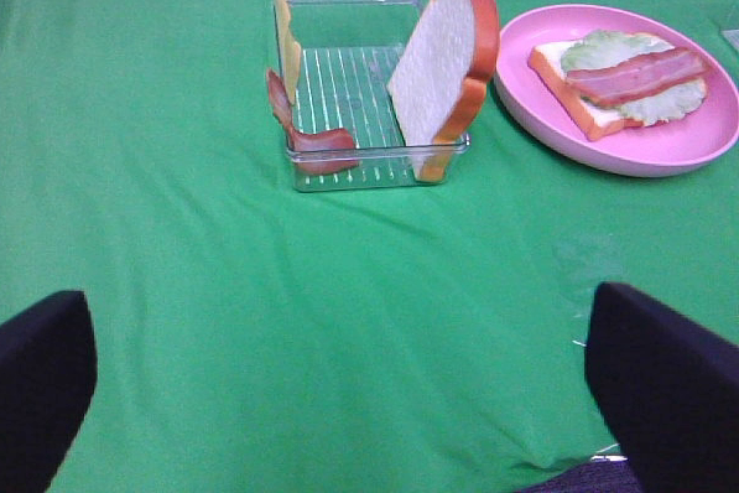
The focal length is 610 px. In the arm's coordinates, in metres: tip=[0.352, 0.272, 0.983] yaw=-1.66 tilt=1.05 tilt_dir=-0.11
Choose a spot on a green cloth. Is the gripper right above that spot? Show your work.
Green cloth: at (196, 271)
Where the gripper would land: below the image
Error right in the image ≈ -0.080 m
Error up in the image ≈ 0.154 m
Image right, in the arm's axes = (cos(yaw), sin(yaw)) = (cos(-1.66), sin(-1.66)) = (-0.089, -0.996)
Image up, in the arm's axes = (-sin(yaw), cos(yaw)) = (0.996, -0.089)
Move = error right × image right + error up × image up = -0.080 × (-0.089, -0.996) + 0.154 × (0.996, -0.089) = (0.161, 0.066) m
Goal = tip + move = (0.352, 0.272) + (0.161, 0.066) = (0.513, 0.338) m
Distance to move = √(0.161² + 0.066²) = 0.174 m
Lined up (within 0.02 m)? 0.174 ≥ 0.02, so no
